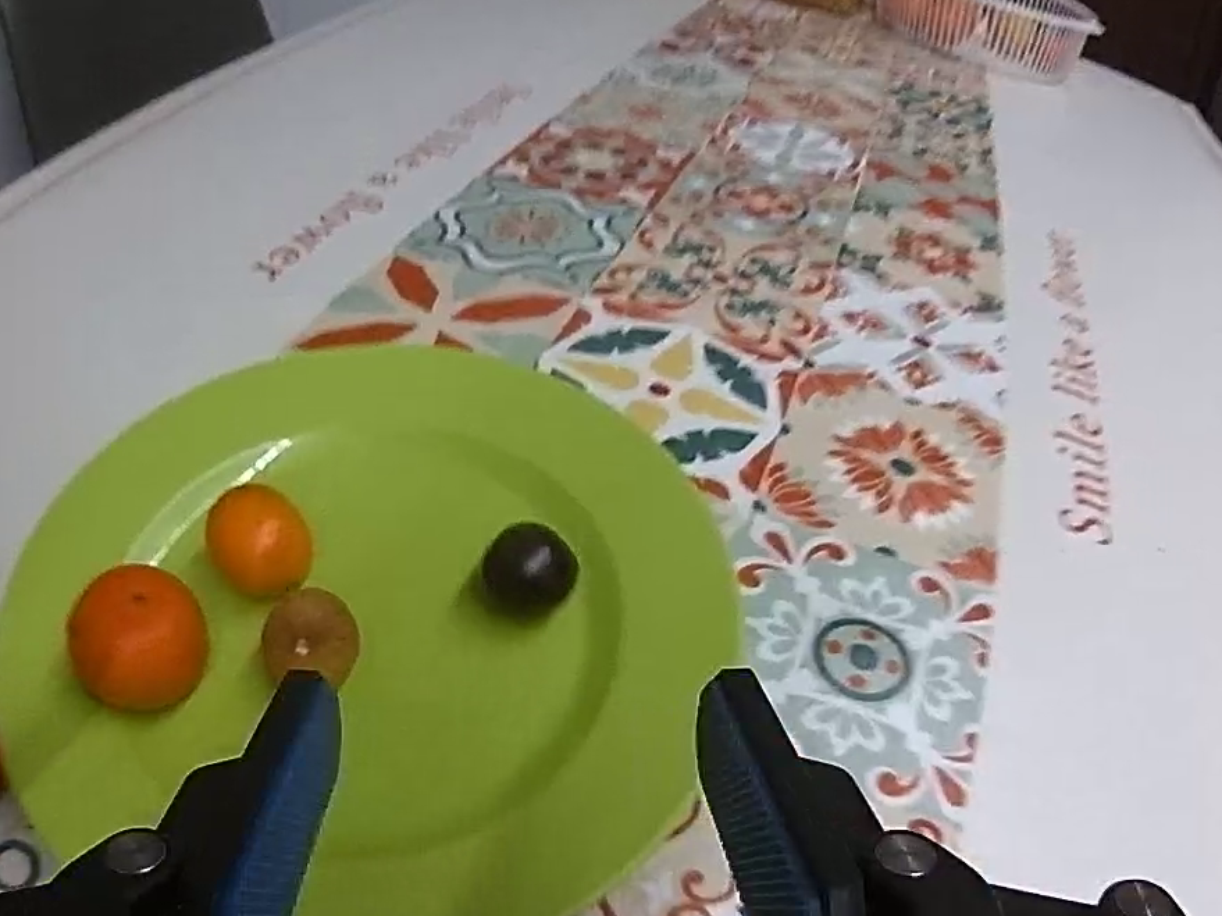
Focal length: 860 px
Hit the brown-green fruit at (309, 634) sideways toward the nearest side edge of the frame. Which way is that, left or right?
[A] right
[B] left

B

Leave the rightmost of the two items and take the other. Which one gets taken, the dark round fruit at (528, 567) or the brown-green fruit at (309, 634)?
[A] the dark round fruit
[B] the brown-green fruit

B

